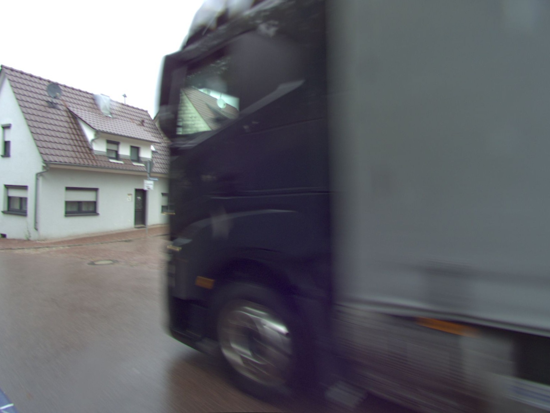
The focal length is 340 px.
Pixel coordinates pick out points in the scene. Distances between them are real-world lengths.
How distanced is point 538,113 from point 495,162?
240mm

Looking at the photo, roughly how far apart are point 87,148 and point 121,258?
7.94 m

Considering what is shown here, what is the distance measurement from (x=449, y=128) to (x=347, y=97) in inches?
23.6

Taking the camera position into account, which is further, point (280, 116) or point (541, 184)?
point (280, 116)

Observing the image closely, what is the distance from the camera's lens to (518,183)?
5.08 ft

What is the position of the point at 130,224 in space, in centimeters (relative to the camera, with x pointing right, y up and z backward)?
(-746, -93, -1712)

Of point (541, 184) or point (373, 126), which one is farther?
point (373, 126)

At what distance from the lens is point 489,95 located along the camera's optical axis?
1.60 m

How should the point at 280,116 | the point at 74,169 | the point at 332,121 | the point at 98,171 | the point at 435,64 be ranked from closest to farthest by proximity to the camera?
the point at 435,64
the point at 332,121
the point at 280,116
the point at 74,169
the point at 98,171

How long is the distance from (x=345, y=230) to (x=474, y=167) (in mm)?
739

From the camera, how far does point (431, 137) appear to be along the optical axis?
185 cm

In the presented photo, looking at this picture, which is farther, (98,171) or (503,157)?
(98,171)

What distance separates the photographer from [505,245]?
5.14 feet

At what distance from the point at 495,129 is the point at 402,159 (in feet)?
1.40

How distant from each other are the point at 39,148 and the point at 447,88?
15085 millimetres

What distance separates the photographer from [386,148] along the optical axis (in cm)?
191

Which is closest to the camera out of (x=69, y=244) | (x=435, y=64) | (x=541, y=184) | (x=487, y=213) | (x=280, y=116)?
(x=541, y=184)

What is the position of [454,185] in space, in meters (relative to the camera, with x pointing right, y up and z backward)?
(0.86, 0.10, -1.72)

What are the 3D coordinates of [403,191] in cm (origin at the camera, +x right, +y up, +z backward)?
(68, 8, -189)

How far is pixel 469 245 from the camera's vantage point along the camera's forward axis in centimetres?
165

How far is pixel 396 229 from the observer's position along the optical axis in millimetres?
1888

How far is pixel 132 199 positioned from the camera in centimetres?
1724

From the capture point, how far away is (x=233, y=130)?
2.84 m
